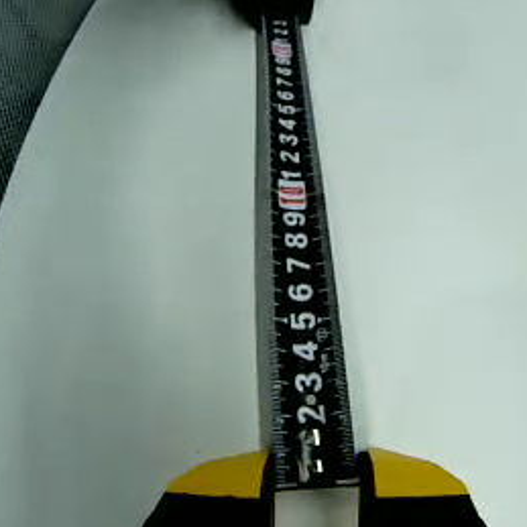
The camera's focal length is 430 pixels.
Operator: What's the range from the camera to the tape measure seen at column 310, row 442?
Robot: 4.5 inches.
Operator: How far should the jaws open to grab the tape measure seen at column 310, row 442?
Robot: 1.1 inches.
